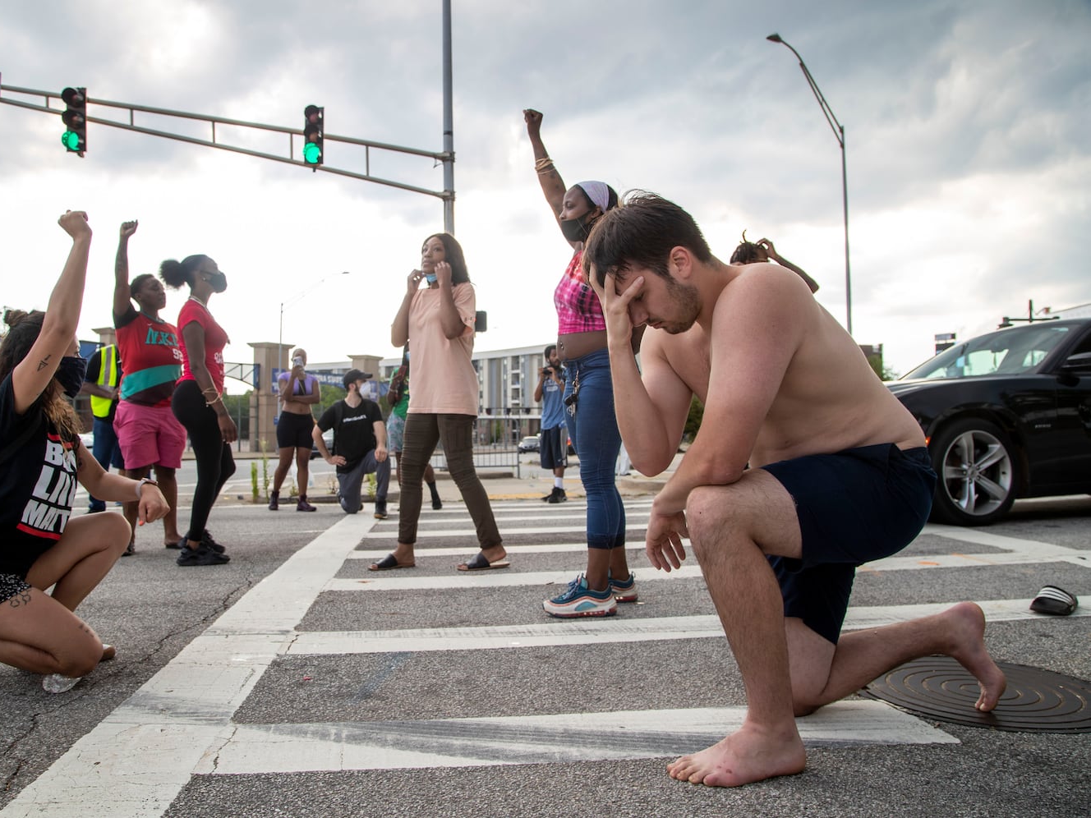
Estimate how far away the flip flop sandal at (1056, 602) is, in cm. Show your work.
Opposite edges: (1033, 598), (1078, 607)
True size ~ 18.8 cm
Size in the image = sqrt((1078 - 1033)**2 + (607 - 598)**2) = 46 px
Focal length ~ 800 px
Distance from the camera = focal length * true size / size in the image = 800 * 18.8 / 46 = 327.0 cm
